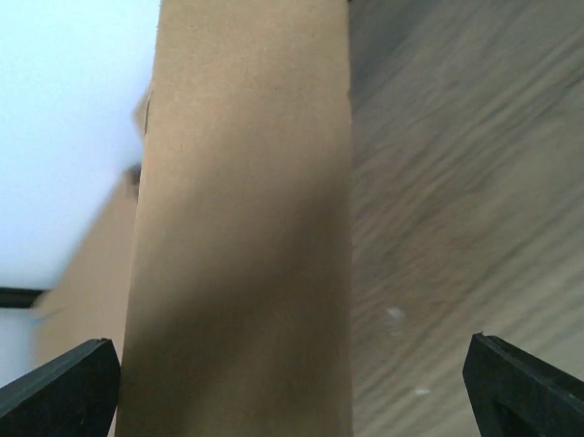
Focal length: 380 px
<question>How far is the point at (358,383) located from the point at (468,264) (mm)? No need to be exact.</question>
<answer>138 millimeters</answer>
<question>At what distance from the camera does the point at (264,105) appear (mm)? No need to be exact.</question>
<answer>108 millimeters</answer>
<question>I'm checking: the point at (517,248) further than 100 millimeters from the camera? (yes/no)</question>
<answer>yes</answer>
<question>Is the point at (468,264) at less than 100 millimeters from the camera? (yes/no)</question>
<answer>no</answer>
<question>Work out how far the point at (41,47) is from the camera's viewpoint. (in mm) No need to be exact.</question>
<answer>474 millimeters</answer>
